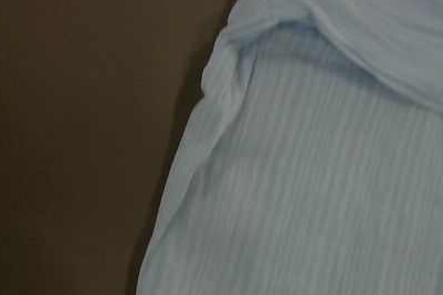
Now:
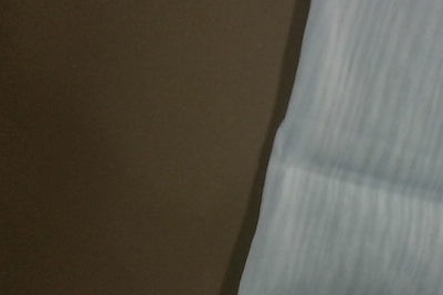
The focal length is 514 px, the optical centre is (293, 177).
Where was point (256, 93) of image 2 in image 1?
out of view
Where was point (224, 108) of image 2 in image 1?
out of view
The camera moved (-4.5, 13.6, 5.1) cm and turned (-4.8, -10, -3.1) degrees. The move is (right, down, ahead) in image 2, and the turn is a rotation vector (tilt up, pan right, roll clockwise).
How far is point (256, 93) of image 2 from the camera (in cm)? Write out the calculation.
Match in image 1: out of view, so can't triangulate
Depth by eye ≈ 17.3 cm
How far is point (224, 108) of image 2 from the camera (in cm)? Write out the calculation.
Match in image 1: out of view, so can't triangulate
Depth by eye ≈ 17.2 cm
